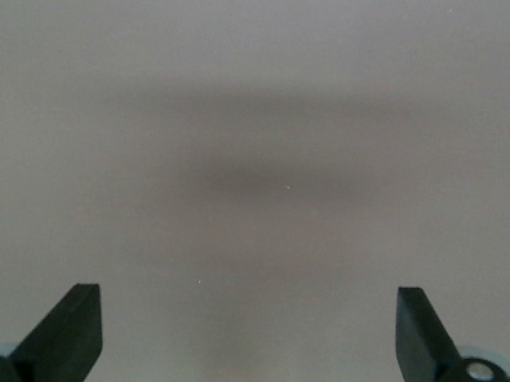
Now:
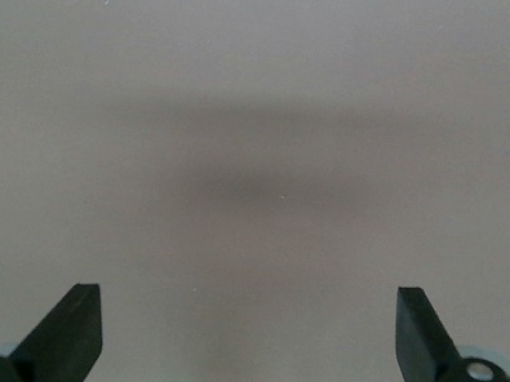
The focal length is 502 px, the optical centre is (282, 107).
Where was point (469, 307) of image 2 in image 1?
[479, 297]
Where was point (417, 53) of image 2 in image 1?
[426, 38]
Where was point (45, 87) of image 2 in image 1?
[44, 77]
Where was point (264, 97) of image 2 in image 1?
[268, 85]
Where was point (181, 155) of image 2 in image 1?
[184, 146]
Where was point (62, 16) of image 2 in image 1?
[59, 4]
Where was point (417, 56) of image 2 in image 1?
[426, 41]
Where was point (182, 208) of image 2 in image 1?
[186, 200]
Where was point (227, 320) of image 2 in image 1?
[233, 312]
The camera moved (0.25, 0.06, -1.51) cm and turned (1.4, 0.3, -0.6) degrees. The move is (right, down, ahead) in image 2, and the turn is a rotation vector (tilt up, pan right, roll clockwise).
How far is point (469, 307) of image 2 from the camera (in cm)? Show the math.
In image 1: (479, 297)
Lens distortion: small
Without the rotation = (479, 297) rotated by (-1.4, -0.3, 0.6) degrees = (476, 313)
Shift in x = 476 - 469 = 7 px, too small to triangulate
Estimated depth ≈ 61.9 cm
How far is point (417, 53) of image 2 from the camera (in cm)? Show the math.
In image 1: (426, 38)
Lens distortion: small
Without the rotation = (426, 38) rotated by (-1.4, -0.3, 0.6) degrees = (423, 52)
Shift in x = 423 - 417 = 6 px, too small to triangulate
Estimated depth ≈ 55.4 cm
